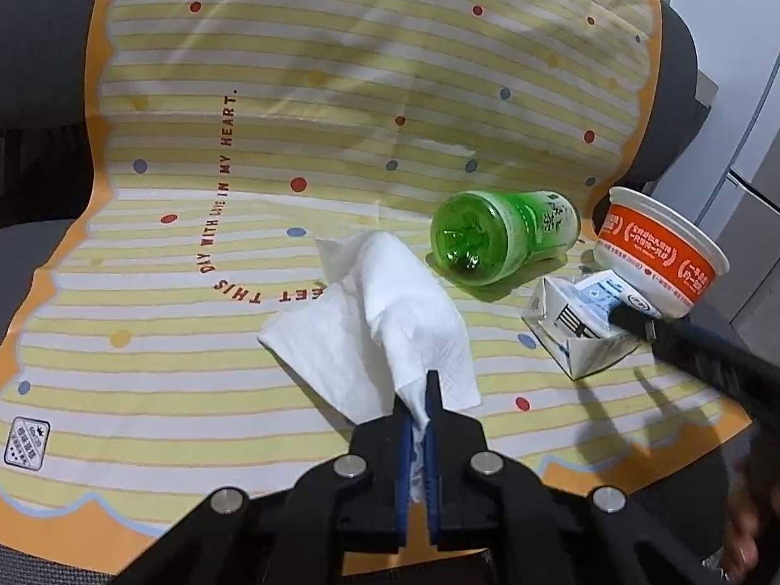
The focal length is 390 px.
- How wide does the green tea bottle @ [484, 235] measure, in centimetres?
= 6.0
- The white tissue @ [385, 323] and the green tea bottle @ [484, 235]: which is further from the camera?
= green tea bottle
